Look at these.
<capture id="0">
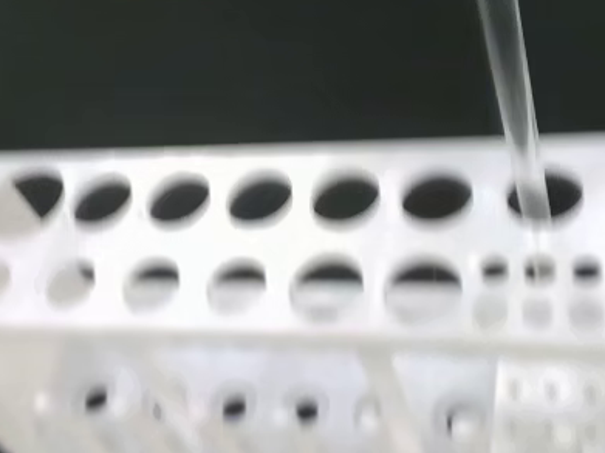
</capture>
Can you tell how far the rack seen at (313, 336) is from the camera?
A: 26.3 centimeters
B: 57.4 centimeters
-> A: 26.3 centimeters
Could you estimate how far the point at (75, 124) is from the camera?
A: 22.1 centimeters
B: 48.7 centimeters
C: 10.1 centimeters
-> B: 48.7 centimeters
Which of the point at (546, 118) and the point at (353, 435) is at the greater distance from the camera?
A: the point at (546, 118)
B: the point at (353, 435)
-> A: the point at (546, 118)
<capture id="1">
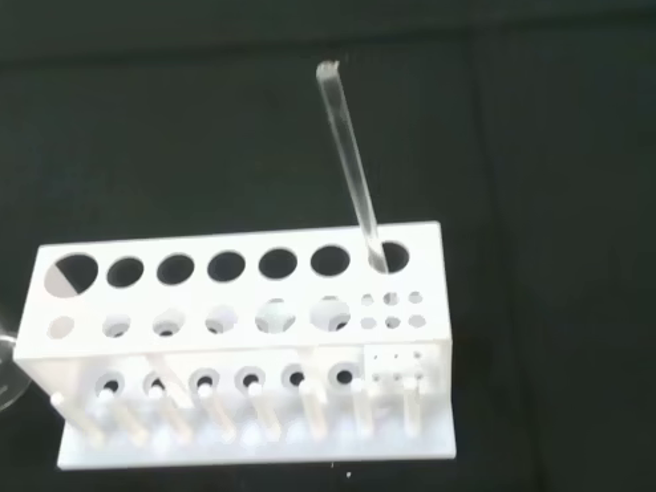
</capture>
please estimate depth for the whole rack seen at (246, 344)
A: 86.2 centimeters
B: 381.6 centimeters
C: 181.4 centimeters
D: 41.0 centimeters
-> D: 41.0 centimeters
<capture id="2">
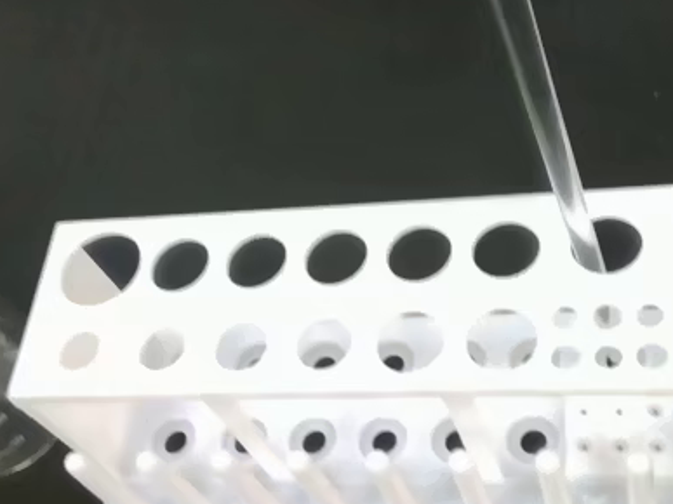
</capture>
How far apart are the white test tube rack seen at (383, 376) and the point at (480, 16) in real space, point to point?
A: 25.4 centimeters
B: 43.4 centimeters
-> A: 25.4 centimeters
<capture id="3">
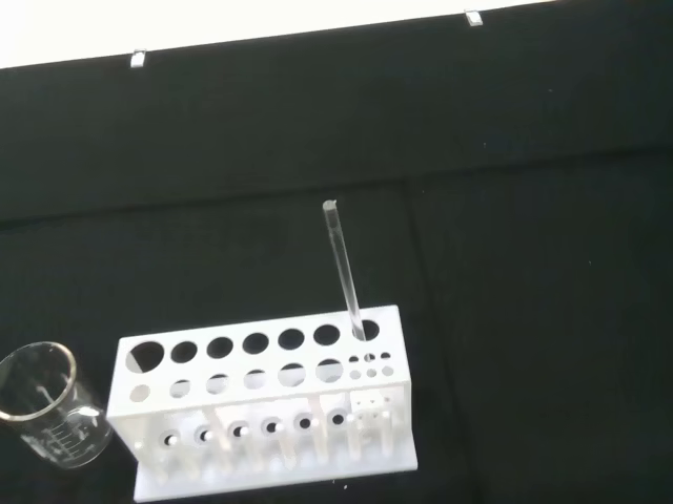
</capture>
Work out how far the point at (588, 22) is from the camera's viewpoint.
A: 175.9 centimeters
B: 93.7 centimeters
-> B: 93.7 centimeters
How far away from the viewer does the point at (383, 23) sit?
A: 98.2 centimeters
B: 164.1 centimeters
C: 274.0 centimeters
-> A: 98.2 centimeters
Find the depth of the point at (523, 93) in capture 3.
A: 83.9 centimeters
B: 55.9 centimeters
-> A: 83.9 centimeters
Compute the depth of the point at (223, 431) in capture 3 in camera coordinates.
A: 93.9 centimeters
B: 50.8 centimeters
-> B: 50.8 centimeters
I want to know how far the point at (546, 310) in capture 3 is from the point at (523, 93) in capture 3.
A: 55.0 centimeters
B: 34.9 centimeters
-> B: 34.9 centimeters
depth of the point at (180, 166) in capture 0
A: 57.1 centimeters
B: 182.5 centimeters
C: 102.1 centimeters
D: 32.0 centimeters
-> D: 32.0 centimeters
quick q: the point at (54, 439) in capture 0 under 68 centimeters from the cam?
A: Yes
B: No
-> A: Yes
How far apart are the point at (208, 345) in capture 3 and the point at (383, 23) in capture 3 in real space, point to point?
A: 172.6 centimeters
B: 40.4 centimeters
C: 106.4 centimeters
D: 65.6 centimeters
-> D: 65.6 centimeters
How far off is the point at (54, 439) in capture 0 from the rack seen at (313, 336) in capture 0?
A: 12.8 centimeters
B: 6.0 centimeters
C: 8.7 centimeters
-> A: 12.8 centimeters
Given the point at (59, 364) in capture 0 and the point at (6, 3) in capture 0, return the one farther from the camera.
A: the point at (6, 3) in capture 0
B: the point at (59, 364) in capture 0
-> A: the point at (6, 3) in capture 0
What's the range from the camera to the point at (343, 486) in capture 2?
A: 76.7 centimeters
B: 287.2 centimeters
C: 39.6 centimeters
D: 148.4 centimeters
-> C: 39.6 centimeters
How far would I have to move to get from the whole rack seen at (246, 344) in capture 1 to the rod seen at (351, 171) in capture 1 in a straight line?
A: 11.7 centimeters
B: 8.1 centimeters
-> A: 11.7 centimeters
